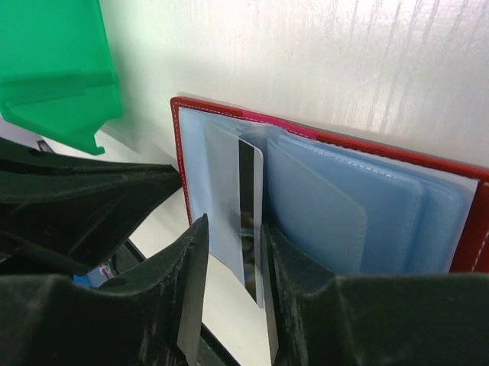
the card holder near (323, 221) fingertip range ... 48 millimetres.
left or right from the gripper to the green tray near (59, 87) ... Left.
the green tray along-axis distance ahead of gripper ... 99 millimetres.
